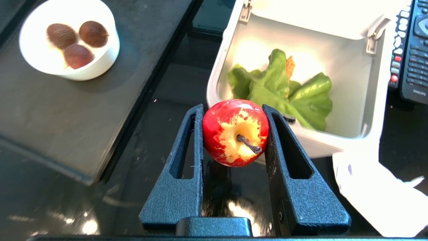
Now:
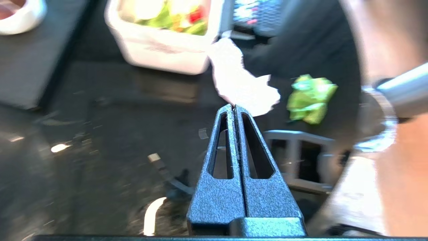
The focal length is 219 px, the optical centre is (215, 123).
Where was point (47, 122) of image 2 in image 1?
[107, 199]
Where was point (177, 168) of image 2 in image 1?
out of view
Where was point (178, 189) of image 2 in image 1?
out of view
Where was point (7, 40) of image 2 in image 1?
[79, 85]
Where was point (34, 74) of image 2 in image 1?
[100, 132]
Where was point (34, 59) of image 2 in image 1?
[103, 112]
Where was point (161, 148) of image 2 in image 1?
out of view
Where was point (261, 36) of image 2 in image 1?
[403, 99]
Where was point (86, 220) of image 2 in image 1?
out of view
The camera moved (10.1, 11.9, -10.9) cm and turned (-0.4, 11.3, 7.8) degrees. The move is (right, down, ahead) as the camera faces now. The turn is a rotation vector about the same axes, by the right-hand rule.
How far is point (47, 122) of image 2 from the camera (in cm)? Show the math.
Same point in image 1: (107, 199)
Lens distortion: small
Corrected for the turn = (107, 199) rotated by (0.4, -11.3, -7.8) degrees = (61, 225)
Parallax in y = 225 - 122 = 103 px
Pixels from centre = 225 - 123 = 102 px
Depth = (focal length · move down - pixels from centre · move ahead) / parallax = (219 · 11.9 - 102 · (-10.9)) / 103 = (2606.1 - (-1111.8)) / 103 = 3717.9 / 103 = 36.1 cm
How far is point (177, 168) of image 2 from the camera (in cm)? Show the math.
Same point in image 1: out of view, so can't triangulate
Depth by eye ≈ 37.1 cm
